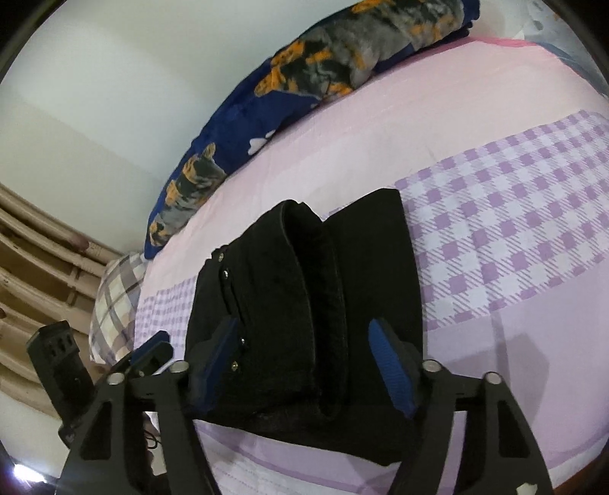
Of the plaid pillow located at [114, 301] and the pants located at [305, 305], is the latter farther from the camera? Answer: No
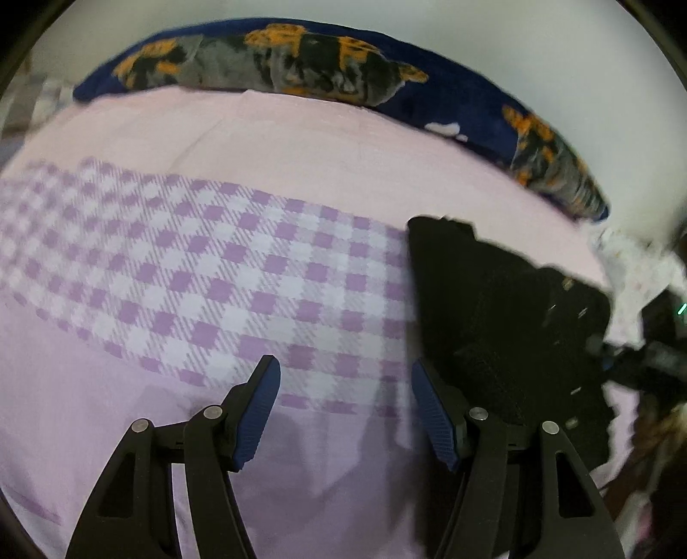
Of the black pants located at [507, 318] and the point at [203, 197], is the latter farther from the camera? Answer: Yes
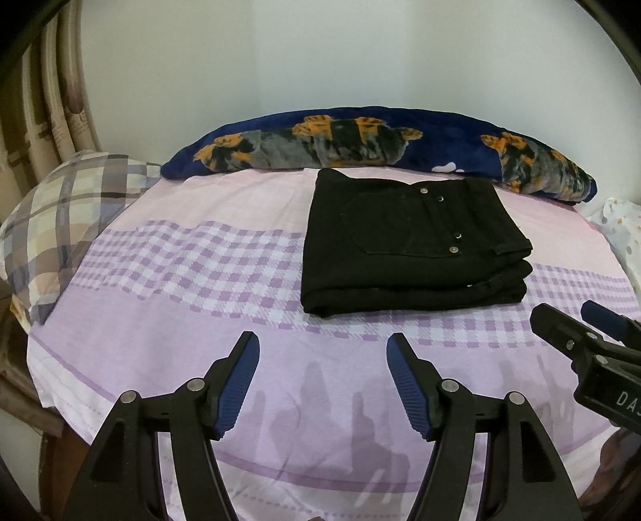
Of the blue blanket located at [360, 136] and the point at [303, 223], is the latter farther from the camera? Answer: No
